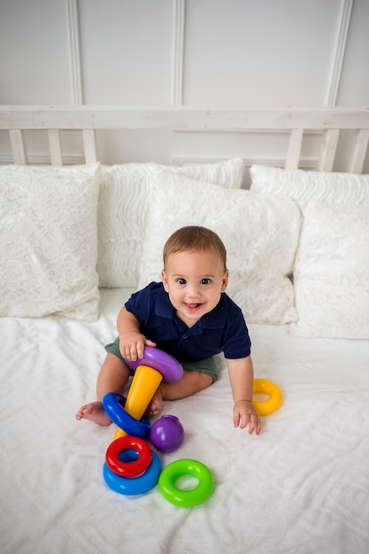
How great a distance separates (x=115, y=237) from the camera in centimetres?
152

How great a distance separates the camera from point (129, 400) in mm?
961

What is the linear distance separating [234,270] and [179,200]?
0.32m

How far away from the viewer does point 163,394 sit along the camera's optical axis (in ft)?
3.50

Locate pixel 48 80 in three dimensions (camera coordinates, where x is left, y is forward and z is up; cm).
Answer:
(58, 161, 84)

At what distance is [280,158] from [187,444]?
1305 mm

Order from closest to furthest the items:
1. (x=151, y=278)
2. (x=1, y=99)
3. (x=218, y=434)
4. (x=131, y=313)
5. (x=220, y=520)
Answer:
(x=220, y=520), (x=218, y=434), (x=131, y=313), (x=151, y=278), (x=1, y=99)

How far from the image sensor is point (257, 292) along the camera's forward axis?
1388 millimetres

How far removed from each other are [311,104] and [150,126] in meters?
0.70

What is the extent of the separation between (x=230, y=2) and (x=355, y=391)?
1.49m

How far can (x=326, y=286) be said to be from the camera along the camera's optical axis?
4.37 feet

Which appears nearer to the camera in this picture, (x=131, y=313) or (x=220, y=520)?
(x=220, y=520)

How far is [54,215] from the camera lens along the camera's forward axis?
131 centimetres

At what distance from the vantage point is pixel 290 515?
781 mm

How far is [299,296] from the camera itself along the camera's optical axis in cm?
139

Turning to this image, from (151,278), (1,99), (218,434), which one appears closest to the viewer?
(218,434)

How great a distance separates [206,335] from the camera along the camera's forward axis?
3.56 ft

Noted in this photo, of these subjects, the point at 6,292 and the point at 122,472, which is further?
the point at 6,292

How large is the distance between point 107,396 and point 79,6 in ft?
4.91

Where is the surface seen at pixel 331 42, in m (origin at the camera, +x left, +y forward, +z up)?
(-0.59, 1.52, 0.94)

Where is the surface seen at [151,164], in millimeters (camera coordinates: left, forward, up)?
(133, 1536, 457)

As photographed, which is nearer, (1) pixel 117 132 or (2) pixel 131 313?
(2) pixel 131 313

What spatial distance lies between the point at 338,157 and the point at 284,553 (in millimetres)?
1555
